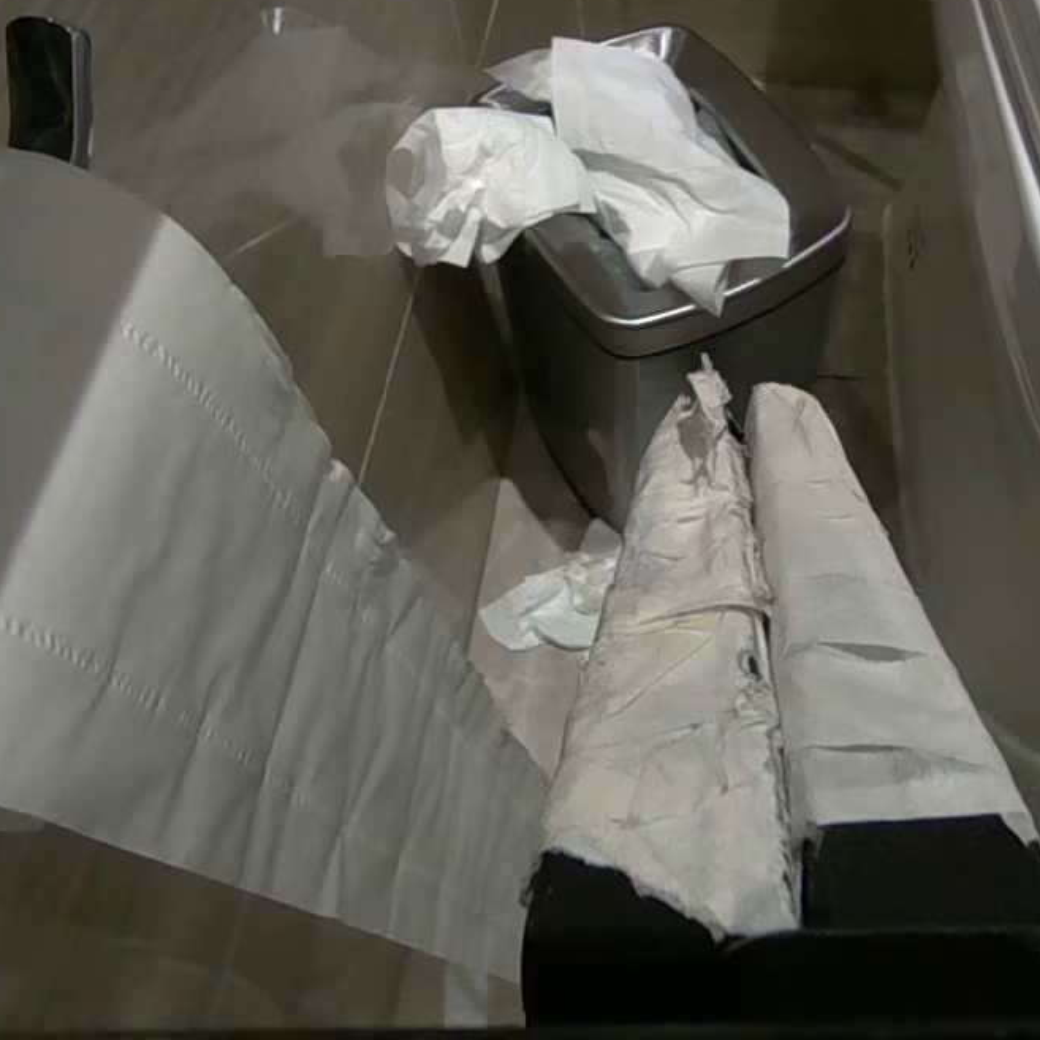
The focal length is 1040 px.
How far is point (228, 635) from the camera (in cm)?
20.9
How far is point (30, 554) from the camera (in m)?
0.154
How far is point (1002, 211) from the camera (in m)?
0.462
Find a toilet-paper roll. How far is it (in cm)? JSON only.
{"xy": [30, 591], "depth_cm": 15.3}
